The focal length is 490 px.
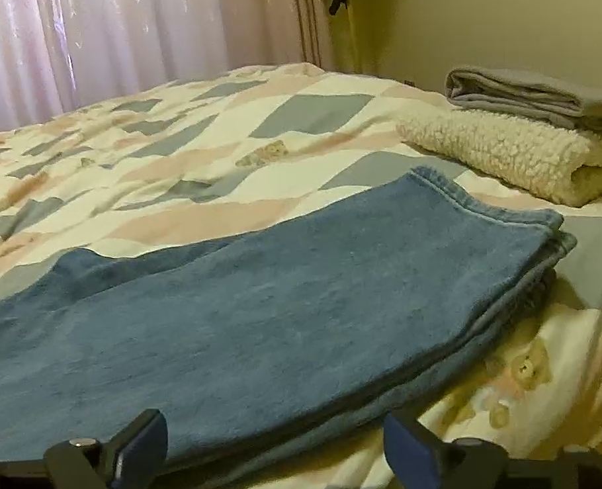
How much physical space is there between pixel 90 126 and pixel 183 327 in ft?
3.199

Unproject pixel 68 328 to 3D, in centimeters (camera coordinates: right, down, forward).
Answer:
(-16.7, 5.7, 32.3)

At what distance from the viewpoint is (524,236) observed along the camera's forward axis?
0.968 ft

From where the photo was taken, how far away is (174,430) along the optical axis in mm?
231

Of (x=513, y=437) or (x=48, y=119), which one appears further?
(x=48, y=119)

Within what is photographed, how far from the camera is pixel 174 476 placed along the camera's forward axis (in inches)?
8.71

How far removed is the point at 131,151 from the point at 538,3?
1438 millimetres

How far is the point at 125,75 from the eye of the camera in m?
1.937

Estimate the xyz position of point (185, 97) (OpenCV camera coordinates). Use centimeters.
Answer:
(-31.0, -40.7, 128.7)

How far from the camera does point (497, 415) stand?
256 mm

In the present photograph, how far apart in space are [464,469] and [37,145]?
1.261 meters

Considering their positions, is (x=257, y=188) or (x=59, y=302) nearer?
(x=59, y=302)

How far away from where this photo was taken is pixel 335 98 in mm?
832

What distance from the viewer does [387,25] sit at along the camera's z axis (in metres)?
2.232

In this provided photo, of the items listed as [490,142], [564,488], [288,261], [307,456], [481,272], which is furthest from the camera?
[490,142]

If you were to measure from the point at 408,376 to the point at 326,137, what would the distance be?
0.539 metres

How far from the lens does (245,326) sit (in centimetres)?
30.1

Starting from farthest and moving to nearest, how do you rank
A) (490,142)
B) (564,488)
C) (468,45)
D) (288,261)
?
(468,45) → (490,142) → (288,261) → (564,488)

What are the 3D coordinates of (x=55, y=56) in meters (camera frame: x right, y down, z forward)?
(-1.004, -0.814, 1.777)

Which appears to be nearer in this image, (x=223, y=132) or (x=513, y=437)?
(x=513, y=437)

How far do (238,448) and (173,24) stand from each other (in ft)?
6.802

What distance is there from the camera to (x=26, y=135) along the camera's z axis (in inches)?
46.95

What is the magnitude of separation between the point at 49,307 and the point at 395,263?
0.909 ft
